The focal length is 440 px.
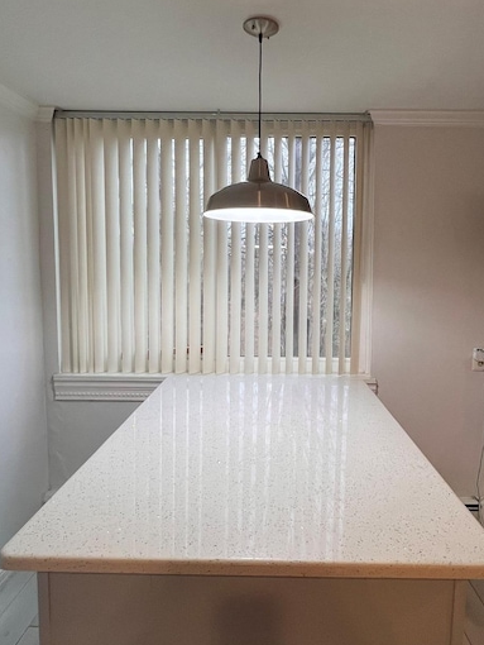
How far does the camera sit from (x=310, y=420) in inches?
67.4

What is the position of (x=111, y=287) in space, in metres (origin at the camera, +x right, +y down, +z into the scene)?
(-0.78, -0.22, 2.72)

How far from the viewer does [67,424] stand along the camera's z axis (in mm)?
2786

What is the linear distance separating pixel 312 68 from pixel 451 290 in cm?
145

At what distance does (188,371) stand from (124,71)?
1642mm

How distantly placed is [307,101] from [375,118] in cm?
42

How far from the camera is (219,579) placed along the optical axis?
3.11 ft

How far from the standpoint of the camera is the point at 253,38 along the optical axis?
1.68m

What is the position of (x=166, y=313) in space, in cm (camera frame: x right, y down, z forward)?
(-45, -7, 270)

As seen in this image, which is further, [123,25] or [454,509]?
[123,25]

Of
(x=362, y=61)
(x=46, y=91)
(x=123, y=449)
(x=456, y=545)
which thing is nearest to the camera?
(x=456, y=545)

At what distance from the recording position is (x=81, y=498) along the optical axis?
1.12m

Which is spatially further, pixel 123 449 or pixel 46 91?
pixel 46 91

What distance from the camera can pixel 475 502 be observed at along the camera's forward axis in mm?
2609

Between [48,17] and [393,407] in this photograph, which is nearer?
[48,17]

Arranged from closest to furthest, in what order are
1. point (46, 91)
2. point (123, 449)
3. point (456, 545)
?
point (456, 545), point (123, 449), point (46, 91)

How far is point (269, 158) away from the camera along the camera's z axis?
2.57 metres

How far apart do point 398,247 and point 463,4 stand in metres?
1.31

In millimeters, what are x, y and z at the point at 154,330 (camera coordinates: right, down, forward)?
(-517, 39, 2718)

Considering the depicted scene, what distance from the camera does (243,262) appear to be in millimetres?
2623

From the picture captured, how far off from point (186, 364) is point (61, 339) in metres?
0.78

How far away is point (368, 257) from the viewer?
258 cm

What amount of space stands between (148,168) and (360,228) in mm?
1313
